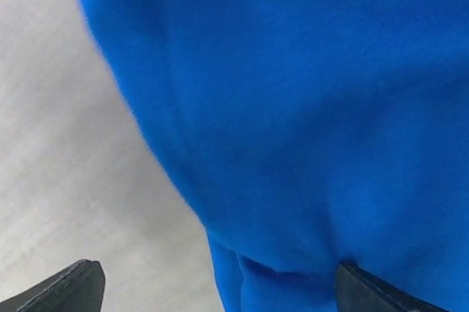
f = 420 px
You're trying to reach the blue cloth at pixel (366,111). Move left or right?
It's right for the blue cloth at pixel (366,111).
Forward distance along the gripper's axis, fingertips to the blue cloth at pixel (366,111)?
About 2.5 centimeters along the axis.
